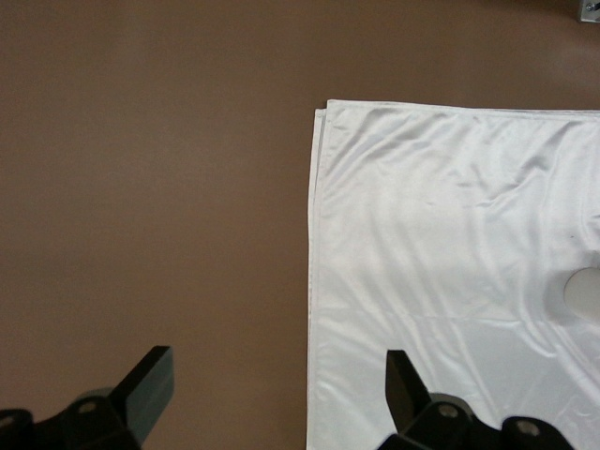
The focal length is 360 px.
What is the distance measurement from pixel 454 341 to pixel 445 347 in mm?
17

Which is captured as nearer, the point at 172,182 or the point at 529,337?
the point at 172,182

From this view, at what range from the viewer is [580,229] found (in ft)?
1.979

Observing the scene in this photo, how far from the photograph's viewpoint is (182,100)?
568mm

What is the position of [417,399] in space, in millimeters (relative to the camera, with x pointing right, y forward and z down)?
(36, 114, 54)

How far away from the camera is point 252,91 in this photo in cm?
56.9

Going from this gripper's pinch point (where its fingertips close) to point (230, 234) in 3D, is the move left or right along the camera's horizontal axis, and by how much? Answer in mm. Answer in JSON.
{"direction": "left", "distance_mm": 108}

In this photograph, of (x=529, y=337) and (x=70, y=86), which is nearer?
(x=70, y=86)

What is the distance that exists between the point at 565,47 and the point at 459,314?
46.0 centimetres

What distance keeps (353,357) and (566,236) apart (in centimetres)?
41.1

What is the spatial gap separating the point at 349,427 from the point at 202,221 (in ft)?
1.429

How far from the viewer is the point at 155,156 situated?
0.577 m

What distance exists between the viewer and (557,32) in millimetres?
568

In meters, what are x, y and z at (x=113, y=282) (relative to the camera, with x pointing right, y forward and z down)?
(-0.311, 0.595, 0.088)

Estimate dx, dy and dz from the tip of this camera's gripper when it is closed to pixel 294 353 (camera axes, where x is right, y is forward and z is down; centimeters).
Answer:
(-0.3, 45.1, 15.0)

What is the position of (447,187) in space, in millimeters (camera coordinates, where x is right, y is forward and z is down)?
(236, 590, -68)

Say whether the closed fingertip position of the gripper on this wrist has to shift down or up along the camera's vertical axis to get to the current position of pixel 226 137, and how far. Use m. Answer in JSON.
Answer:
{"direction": "up", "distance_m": 0.208}

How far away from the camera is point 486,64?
571mm

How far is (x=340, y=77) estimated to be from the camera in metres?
0.569

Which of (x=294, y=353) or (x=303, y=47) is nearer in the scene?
(x=303, y=47)

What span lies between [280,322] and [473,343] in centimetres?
33.4

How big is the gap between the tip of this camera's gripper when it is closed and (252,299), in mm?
449

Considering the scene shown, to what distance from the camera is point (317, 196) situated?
58.8 centimetres

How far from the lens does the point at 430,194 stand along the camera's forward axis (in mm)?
591

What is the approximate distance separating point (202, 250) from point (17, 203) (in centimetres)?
30.5
